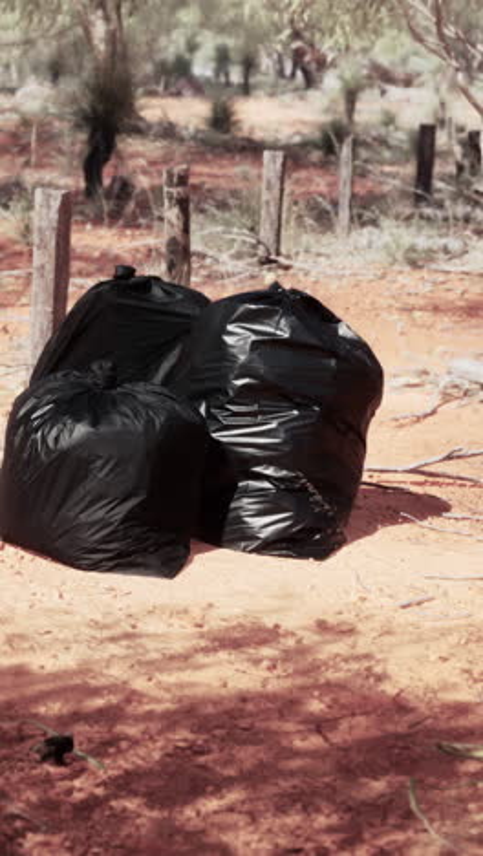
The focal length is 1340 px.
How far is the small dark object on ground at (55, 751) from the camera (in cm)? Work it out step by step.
Endpoints: (36, 750), (73, 750)
Actual size ≈ 8.9 cm
Size in pixels = 73 - 36 = 37 px
Depth = focal length · actual size / size in pixels = 1340 · 8.9 / 37 = 322.3 cm
